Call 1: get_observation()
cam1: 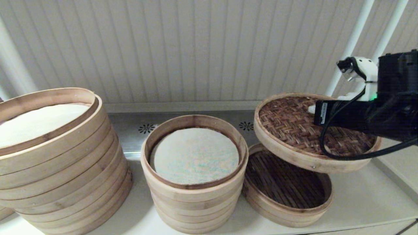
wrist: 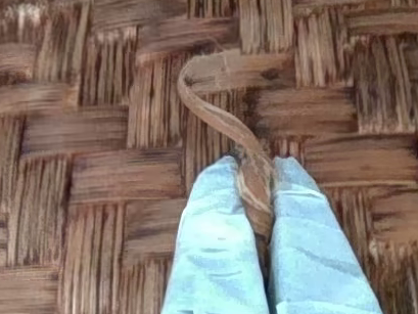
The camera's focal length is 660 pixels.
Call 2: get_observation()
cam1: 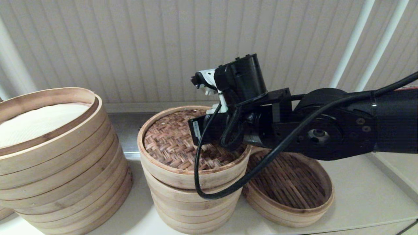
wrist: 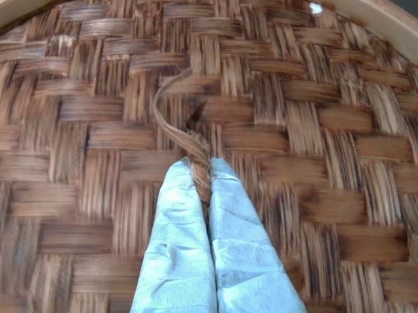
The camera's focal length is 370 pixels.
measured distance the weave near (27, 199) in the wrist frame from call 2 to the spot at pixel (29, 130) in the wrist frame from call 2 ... 3.1cm
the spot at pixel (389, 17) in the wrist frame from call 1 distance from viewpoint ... 17.8cm
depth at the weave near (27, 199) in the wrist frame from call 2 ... 13.5cm
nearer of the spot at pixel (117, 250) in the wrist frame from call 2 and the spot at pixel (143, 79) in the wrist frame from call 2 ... The spot at pixel (117, 250) in the wrist frame from call 2
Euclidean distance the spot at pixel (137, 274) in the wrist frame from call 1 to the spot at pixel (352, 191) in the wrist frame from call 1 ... 5.4cm
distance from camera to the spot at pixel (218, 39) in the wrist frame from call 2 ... 17.9cm
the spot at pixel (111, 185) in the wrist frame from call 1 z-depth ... 16.2cm
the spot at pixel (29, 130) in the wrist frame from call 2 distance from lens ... 14.9cm
